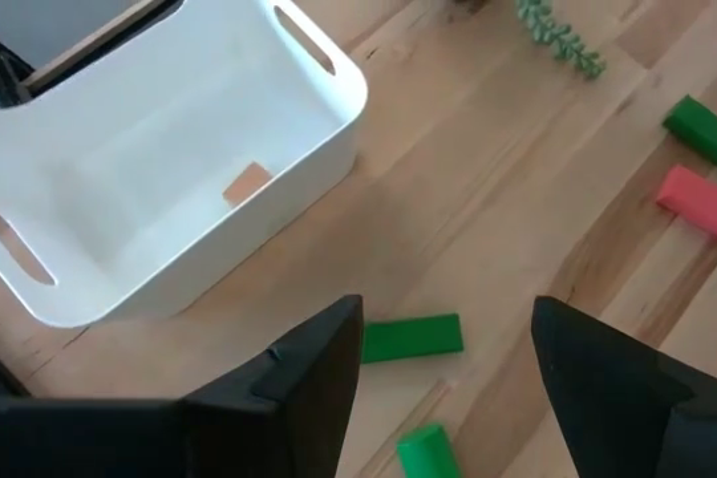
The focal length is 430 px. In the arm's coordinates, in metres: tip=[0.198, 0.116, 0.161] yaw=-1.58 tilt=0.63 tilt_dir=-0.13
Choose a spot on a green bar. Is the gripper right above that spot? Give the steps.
Green bar: pixel (410, 337)
Going straight down, the gripper lands at: (411, 345)
Offset right in the picture ~ 0.000 m
Offset up in the picture ~ 0.004 m
Picture right, in the arm's axes = (cos(yaw), sin(yaw)) = (cos(-1.58), sin(-1.58)) = (-0.009, -1.000)
Picture up, in the arm's axes = (-sin(yaw), cos(yaw)) = (1.000, -0.009)
Move = offset right * picture right + offset up * picture up = 0.000 * (-0.009, -1.000) + 0.004 * (1.000, -0.009) = (0.004, 0.000) m
Target = tip + move = (0.198, 0.116) + (0.004, 0.000) = (0.202, 0.116) m
Length of the move = sqrt(0.004**2 + 0.000**2) = 0.004 m
Lined up (within 0.02 m)? 0.004 < 0.02, so yes
